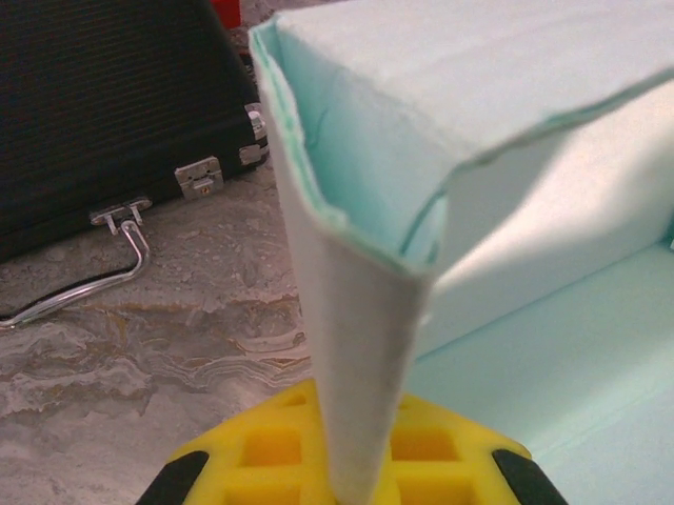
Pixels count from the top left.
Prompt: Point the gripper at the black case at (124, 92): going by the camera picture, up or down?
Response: Up in the wrist-cam view.

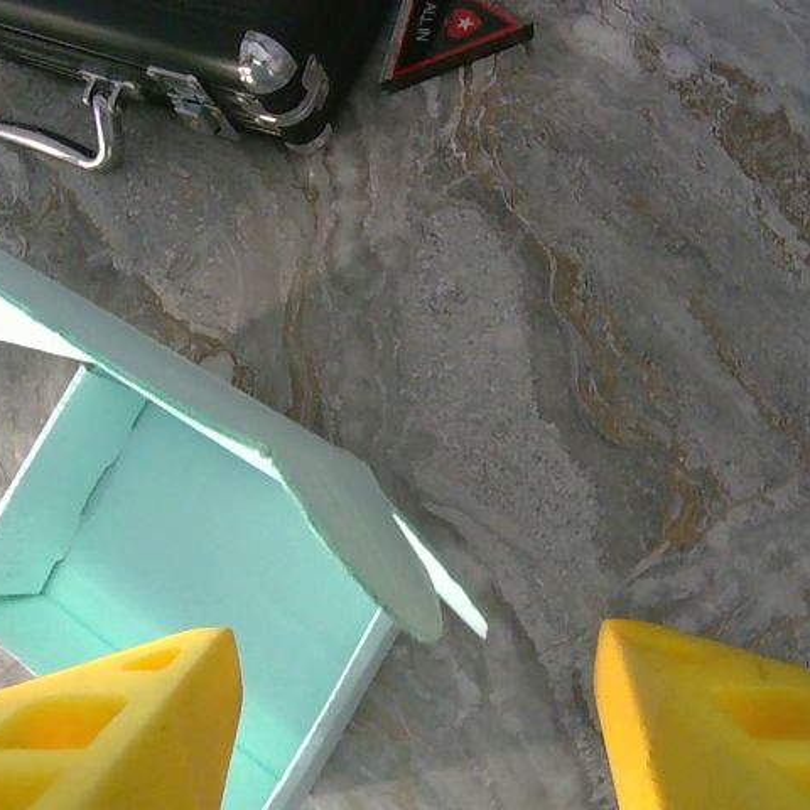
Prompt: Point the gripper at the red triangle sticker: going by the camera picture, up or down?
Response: Up in the wrist-cam view.

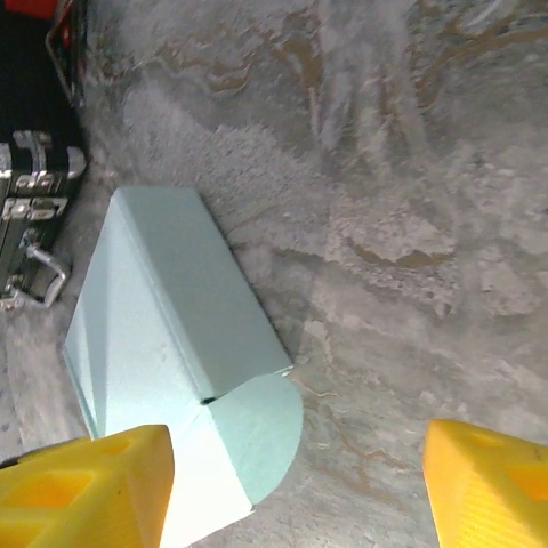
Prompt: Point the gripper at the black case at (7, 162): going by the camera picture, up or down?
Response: Up in the wrist-cam view.

